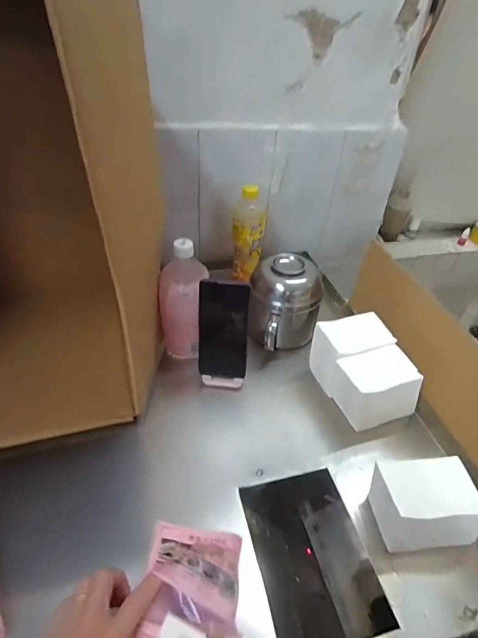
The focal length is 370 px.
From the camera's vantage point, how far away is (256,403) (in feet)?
1.977

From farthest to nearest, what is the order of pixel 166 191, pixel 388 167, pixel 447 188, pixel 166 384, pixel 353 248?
pixel 447 188 → pixel 353 248 → pixel 388 167 → pixel 166 191 → pixel 166 384

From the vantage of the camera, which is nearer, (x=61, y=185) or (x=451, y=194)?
(x=61, y=185)

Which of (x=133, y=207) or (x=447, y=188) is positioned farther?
(x=447, y=188)

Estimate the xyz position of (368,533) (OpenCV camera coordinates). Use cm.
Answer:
(15.3, 25.4, 43.3)

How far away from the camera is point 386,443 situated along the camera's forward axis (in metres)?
0.529

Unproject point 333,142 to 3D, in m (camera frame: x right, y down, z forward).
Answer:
(0.194, -0.364, 0.754)

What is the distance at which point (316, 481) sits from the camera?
609 millimetres

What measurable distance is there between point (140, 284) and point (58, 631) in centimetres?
34.1

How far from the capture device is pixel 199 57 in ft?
2.083

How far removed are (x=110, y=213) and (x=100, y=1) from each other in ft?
0.534

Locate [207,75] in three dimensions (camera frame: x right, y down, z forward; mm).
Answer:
(-56, -437, 657)

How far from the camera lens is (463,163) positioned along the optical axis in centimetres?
100.0

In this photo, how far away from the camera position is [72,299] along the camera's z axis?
20.38 inches

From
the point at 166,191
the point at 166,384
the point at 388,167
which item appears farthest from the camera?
the point at 388,167

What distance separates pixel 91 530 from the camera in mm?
499

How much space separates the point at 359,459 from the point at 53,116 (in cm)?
55.1

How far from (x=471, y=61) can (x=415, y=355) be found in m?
0.795

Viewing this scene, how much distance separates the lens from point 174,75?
0.621 meters

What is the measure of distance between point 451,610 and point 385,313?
371 mm

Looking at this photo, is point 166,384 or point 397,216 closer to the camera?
point 166,384

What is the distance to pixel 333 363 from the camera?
1.752 ft

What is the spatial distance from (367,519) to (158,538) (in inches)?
9.68
